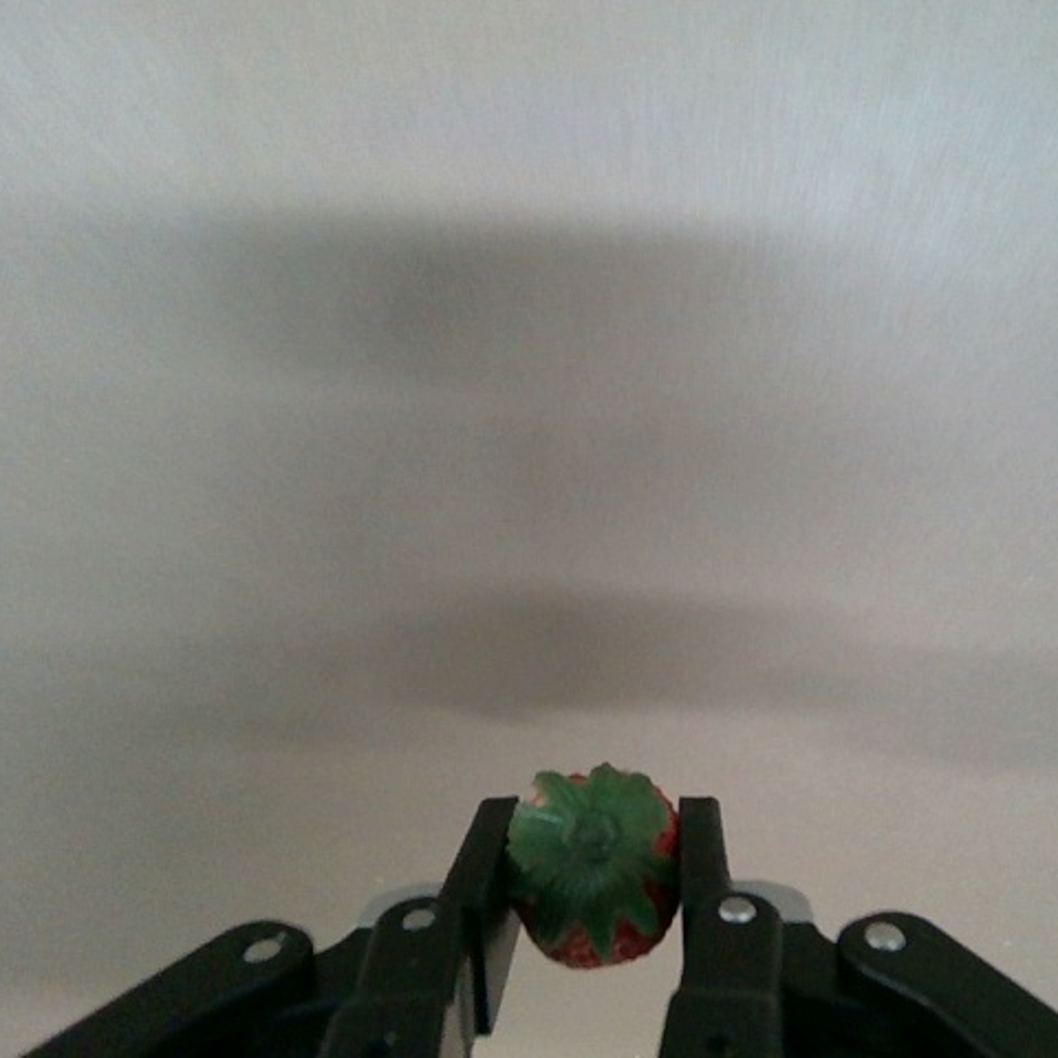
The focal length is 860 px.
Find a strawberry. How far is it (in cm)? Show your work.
Location: (594, 838)
Edge pixels: (592, 770), (592, 966)
Span in pixels = 966 − 770 = 196 px
Physical span ≈ 3.1 cm
Distance from the camera = focal length × physical span ÷ span in pixels = 860 × 3.1 ÷ 196 = 13.6 cm
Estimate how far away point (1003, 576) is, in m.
0.208
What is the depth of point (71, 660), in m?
0.223
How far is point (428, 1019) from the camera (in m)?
0.089
